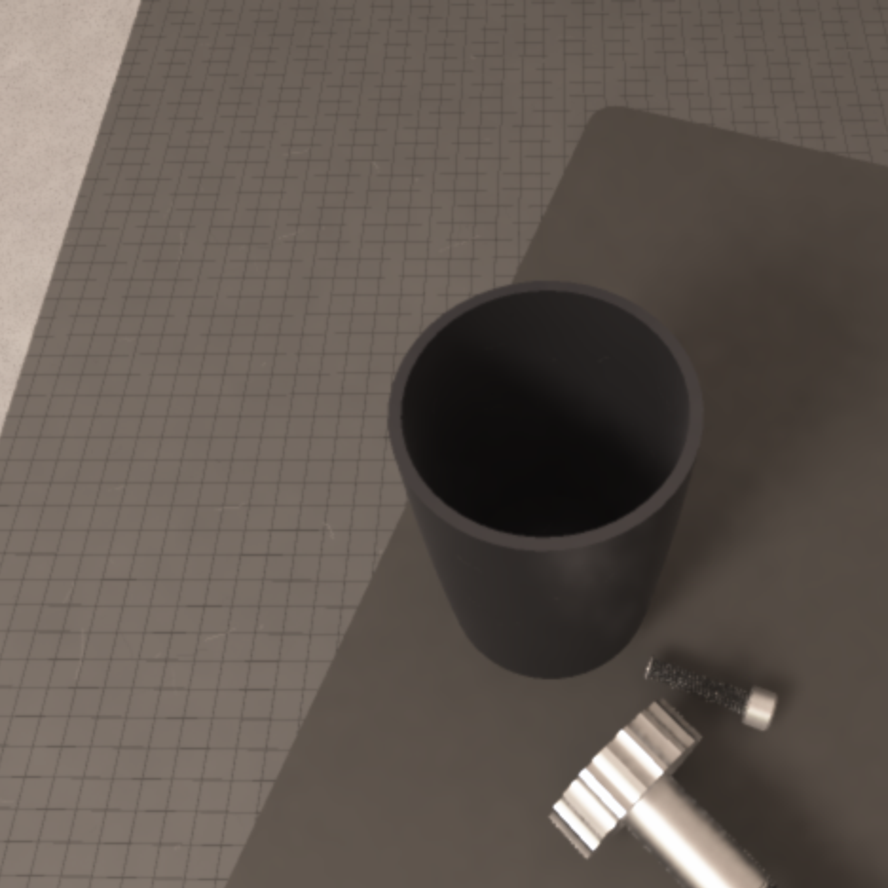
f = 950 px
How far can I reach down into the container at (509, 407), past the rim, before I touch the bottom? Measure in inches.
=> 5 in
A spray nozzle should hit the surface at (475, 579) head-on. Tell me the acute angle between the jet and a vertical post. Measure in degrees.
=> 89°
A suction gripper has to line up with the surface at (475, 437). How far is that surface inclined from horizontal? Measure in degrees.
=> 88°
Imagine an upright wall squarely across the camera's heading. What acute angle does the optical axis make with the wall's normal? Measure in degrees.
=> 60°
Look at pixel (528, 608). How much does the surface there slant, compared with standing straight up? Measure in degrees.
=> 1°
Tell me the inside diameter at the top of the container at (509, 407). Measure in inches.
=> 3 in
